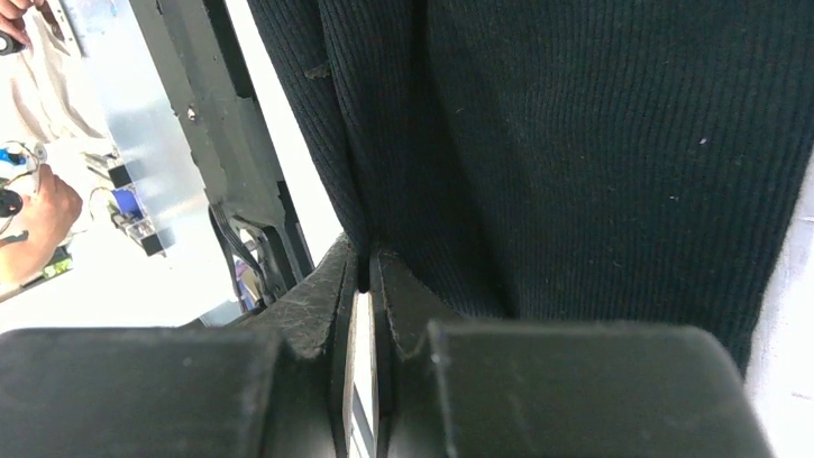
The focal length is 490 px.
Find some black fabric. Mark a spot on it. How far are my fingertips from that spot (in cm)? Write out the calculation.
Where the fingertips would meet: at (361, 247), depth ≈ 14.9 cm
Black fabric: at (558, 115), depth ≈ 12.0 cm
Ahead = object depth − fingertip depth = 12.0 − 14.9 = -2.9 cm
Right of the fingertips ≈ 4.9 cm
Down from the fingertips ≈ -3.6 cm
Straight-line distance = √(ahead² + right² + down²) = √((-2.9)² + 4.9² + (-3.6)²) = 6.7 cm
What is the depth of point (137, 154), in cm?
61.4
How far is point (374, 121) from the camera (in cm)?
13.5
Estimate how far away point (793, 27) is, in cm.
8.2
